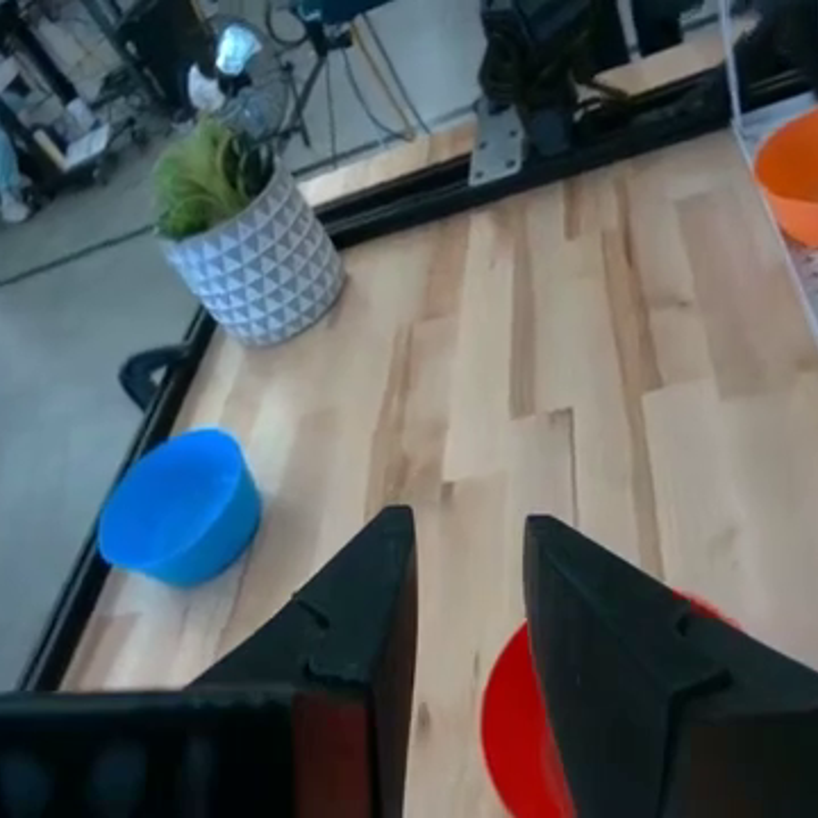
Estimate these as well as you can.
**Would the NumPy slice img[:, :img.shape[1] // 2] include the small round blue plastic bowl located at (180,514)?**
yes

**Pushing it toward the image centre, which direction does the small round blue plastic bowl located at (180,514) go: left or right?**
right

